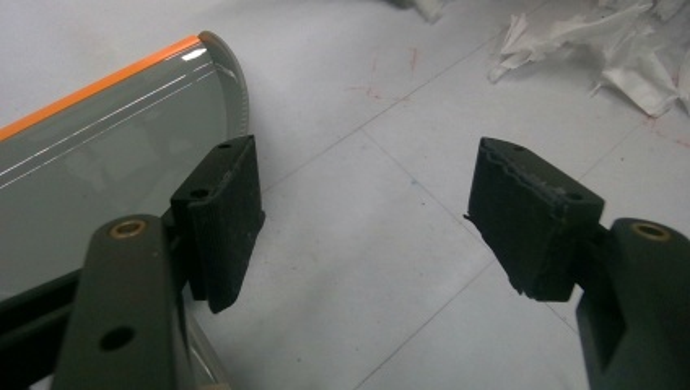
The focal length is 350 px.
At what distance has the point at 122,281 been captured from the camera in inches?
2.41

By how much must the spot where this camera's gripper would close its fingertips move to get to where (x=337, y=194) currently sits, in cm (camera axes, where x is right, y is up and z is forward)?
(-0.8, -0.4, 6.3)

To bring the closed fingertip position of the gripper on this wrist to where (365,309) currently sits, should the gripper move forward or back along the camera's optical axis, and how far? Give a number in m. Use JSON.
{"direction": "forward", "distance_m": 0.037}

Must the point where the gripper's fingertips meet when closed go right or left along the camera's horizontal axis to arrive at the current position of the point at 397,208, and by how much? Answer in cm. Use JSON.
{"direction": "right", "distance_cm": 2.0}

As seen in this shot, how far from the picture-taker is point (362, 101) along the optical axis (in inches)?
7.77

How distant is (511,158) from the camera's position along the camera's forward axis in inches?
3.60

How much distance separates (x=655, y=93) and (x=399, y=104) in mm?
135

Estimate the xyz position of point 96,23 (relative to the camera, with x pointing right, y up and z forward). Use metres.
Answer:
(-0.170, 0.118, 0.240)

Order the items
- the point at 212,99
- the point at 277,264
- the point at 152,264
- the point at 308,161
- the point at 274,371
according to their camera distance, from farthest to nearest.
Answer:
the point at 212,99
the point at 308,161
the point at 277,264
the point at 274,371
the point at 152,264

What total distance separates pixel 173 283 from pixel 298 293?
0.09 m

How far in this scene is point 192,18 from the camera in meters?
0.24

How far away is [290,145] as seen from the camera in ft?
0.61

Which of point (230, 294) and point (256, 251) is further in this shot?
point (256, 251)

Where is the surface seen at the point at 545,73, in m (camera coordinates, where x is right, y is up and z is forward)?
(0.115, 0.070, 0.201)

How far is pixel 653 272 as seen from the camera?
60mm

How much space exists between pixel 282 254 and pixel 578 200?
117 millimetres

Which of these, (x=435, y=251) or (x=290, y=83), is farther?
(x=290, y=83)

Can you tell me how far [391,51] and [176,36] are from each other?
0.14 m

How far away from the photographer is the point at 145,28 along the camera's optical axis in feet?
0.77

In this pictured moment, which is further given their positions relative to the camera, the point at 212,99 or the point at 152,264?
the point at 212,99

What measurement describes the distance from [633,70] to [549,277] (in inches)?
6.79

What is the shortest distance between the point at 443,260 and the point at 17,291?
0.19 meters

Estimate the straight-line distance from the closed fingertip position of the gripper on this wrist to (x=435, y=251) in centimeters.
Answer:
6.6

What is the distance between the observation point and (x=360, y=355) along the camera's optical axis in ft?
0.45

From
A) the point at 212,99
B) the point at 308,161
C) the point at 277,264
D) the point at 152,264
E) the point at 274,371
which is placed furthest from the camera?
the point at 212,99

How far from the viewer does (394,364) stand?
5.29 inches

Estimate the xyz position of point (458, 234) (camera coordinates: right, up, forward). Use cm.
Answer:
(5.1, -1.8, 15.8)
